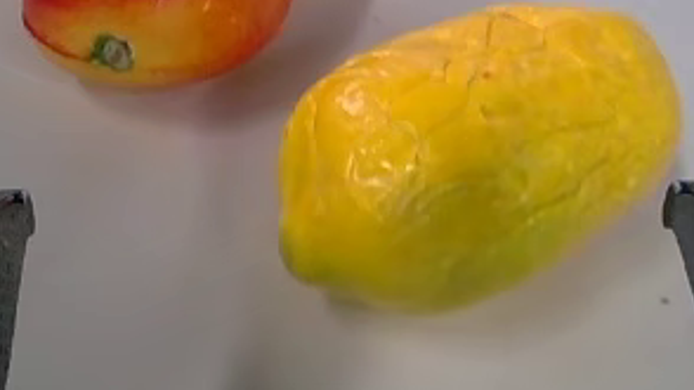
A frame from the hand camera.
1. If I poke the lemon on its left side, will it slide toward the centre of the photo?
no
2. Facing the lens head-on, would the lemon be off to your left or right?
left
